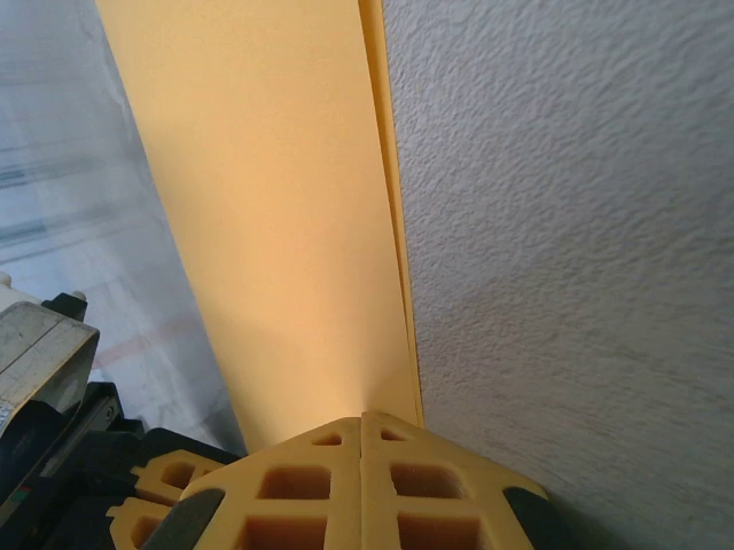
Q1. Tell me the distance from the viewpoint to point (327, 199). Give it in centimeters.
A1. 6.9 cm

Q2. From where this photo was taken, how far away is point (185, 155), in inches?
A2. 4.1 in

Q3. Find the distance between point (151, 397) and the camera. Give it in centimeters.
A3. 34.0 cm

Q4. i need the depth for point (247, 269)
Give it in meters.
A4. 0.103 m

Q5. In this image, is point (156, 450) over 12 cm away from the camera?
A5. yes

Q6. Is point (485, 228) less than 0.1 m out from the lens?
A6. yes

